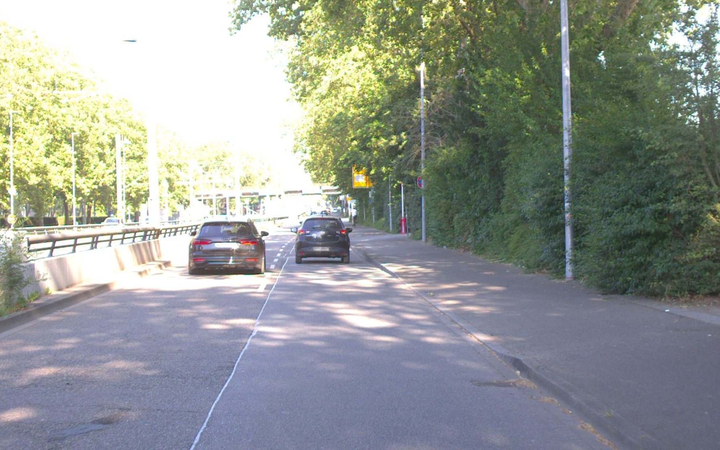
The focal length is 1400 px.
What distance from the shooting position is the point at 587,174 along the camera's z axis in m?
24.6

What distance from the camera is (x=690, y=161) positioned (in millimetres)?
19852

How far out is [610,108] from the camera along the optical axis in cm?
2490

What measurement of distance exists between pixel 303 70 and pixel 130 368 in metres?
50.4

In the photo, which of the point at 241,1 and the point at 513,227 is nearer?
the point at 241,1

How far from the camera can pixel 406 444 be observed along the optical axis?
9.53 m

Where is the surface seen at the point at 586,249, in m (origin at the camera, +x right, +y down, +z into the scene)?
(4.16, 0.45, 25.81)

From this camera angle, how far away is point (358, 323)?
66.1ft

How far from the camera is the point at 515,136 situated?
110 feet

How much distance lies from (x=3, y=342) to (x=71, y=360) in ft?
7.41

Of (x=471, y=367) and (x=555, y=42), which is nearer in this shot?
(x=471, y=367)

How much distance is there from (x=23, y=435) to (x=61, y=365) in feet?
14.9

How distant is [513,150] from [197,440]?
29734 mm

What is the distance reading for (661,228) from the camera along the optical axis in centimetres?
2012

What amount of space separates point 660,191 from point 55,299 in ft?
31.5

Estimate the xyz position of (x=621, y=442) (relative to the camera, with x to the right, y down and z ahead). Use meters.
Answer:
(1.75, 1.44, 9.37)

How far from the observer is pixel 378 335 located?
18374mm

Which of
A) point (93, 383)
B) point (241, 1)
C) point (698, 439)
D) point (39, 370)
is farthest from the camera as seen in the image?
point (241, 1)

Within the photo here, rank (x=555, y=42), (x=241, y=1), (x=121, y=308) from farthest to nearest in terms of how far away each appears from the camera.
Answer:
(x=241, y=1), (x=555, y=42), (x=121, y=308)

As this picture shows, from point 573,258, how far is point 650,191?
7893 millimetres

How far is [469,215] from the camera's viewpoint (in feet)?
157

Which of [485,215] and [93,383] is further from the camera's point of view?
[485,215]

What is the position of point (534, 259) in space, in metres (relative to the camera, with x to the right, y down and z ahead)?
(4.08, 0.80, 32.83)
